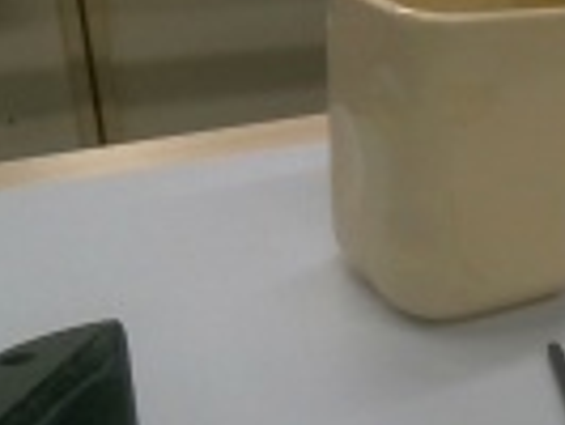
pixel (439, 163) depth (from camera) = 0.293 m
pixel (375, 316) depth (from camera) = 0.334 m
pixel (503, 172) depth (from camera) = 0.299 m
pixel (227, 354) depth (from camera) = 0.319 m
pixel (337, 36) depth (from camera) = 0.326 m
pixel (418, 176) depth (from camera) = 0.297 m
